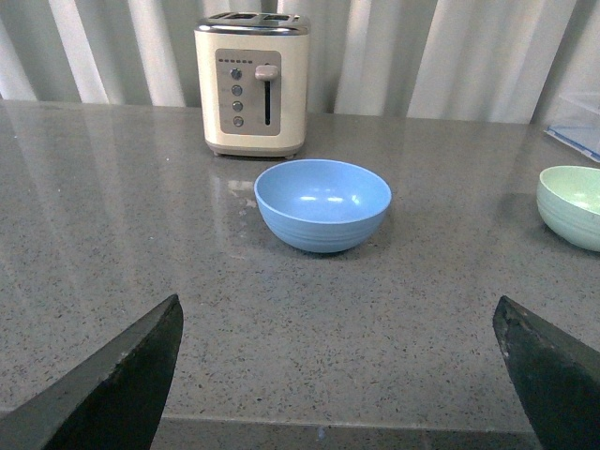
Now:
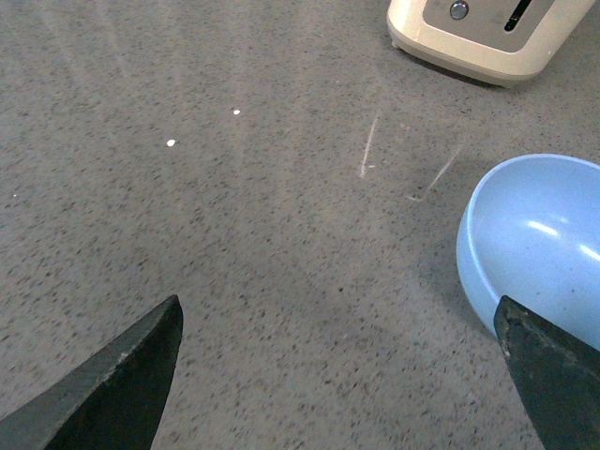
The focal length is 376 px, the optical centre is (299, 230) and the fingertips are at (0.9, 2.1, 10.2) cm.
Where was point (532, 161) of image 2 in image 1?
[283, 167]
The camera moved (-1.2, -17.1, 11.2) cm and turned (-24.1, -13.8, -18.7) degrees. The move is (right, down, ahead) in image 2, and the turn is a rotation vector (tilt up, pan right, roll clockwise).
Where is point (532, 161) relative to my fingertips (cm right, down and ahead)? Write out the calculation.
Same point in image 1: (283, 167)
Lens distortion: small
With the camera's turn undone = (283, 167) rotated by (24.1, 13.8, 18.7) degrees = (436, -8)
Parallax in y = -8 - 161 = -169 px
Pixels from centre = -8 - 230 = -238 px
Depth = (focal length · move down - pixels from centre · move ahead) / parallax = (376 · (-17.1) - (-238) · 11.2) / (-169) = (-6429.6 - (-2665.6)) / (-169) = -3764 / (-169) = 22.3 cm
Right of the camera ≈ 14.1 cm
Down from the camera ≈ -4.1 cm
From the fingertips = (right, down, depth) - fingertips = (14.1, -4.1, 22.3) - (0.9, 2.1, 10.2) = (13.2, -6.2, 12.1) cm
Between the fingers? no
